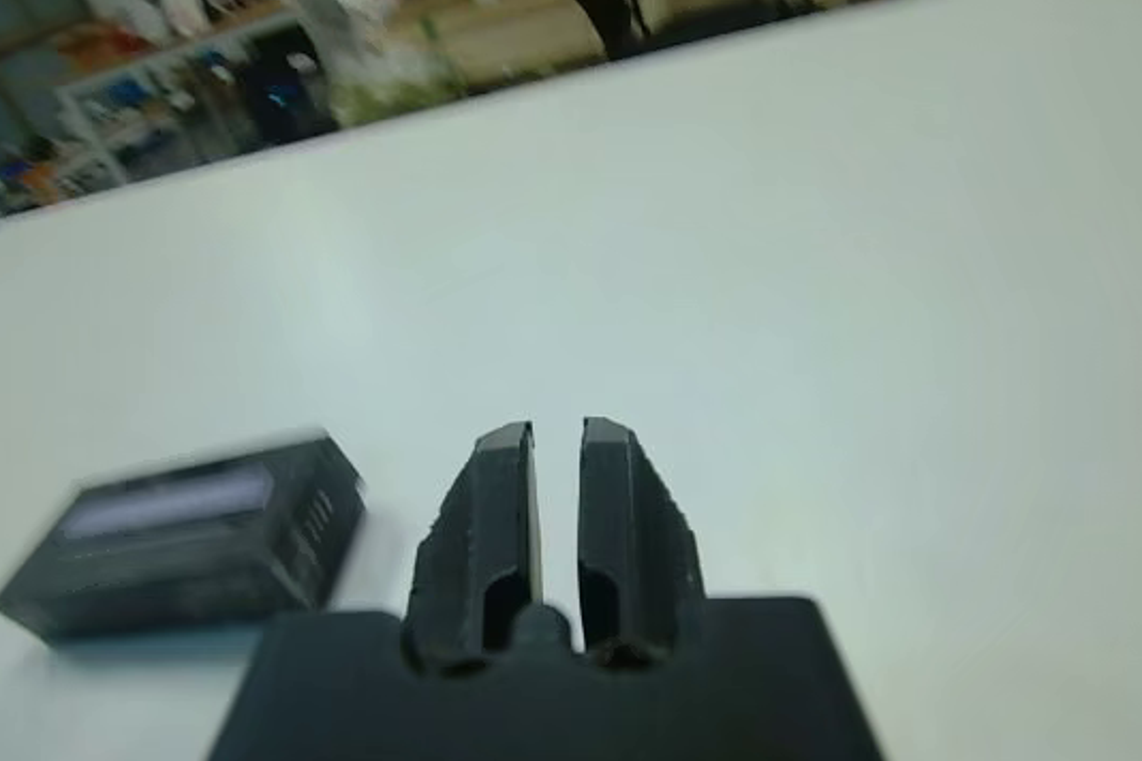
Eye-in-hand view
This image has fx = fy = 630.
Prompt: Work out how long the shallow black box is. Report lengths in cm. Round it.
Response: Estimated 12 cm.

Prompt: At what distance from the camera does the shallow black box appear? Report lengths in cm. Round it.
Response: Approximately 19 cm.

